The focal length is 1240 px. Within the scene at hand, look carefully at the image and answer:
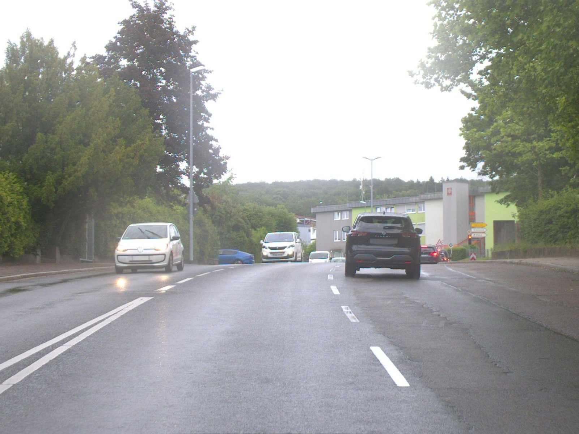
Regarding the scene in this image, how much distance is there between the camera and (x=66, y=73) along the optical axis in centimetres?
4462

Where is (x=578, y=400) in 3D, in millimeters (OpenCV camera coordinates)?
(2270, 1433, 9778)

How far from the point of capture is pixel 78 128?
42.8 meters

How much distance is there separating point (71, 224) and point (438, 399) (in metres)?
40.2

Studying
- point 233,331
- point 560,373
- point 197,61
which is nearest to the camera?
point 560,373

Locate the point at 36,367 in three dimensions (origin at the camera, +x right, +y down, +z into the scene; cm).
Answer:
(-226, 134, 1105)

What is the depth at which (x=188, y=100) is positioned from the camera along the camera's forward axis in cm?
6960

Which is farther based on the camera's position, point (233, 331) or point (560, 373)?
point (233, 331)

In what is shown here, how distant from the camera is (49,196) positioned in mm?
44076

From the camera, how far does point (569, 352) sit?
1315 cm

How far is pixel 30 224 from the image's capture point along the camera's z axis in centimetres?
4155

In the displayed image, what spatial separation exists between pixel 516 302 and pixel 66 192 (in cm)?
2497

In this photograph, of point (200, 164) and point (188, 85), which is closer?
point (200, 164)

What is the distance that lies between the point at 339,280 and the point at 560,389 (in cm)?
1556

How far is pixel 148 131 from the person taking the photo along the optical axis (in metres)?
47.6

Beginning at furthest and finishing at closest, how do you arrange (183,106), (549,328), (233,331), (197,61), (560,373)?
(197,61) → (183,106) → (549,328) → (233,331) → (560,373)

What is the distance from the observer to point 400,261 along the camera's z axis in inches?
1149

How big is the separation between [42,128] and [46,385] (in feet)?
117

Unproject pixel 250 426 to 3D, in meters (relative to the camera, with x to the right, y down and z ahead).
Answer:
(-0.26, 1.38, 8.22)

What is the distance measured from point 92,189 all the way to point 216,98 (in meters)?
25.6

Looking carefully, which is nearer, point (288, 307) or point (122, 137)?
point (288, 307)

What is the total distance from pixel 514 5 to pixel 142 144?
81.2 ft

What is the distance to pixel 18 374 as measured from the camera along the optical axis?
10.7 meters
